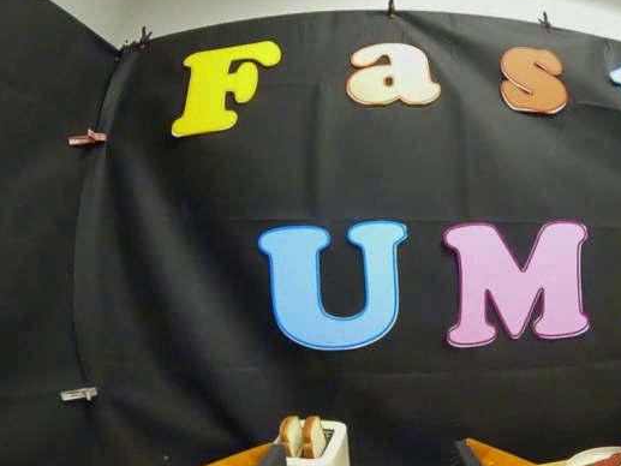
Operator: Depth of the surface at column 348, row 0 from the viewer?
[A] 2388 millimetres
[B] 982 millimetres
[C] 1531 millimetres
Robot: [B] 982 millimetres
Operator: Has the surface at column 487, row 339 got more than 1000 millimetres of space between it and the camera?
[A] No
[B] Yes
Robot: [A] No
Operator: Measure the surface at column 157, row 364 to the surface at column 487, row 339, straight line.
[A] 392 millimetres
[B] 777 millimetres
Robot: [B] 777 millimetres
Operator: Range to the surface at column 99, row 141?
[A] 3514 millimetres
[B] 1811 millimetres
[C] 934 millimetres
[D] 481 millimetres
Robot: [C] 934 millimetres
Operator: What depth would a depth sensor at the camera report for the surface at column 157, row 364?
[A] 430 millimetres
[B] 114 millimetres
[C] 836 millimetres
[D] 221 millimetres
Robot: [C] 836 millimetres
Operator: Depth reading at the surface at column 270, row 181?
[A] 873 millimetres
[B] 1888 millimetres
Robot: [A] 873 millimetres
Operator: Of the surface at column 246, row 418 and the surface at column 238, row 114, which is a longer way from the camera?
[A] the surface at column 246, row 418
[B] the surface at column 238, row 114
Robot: [B] the surface at column 238, row 114
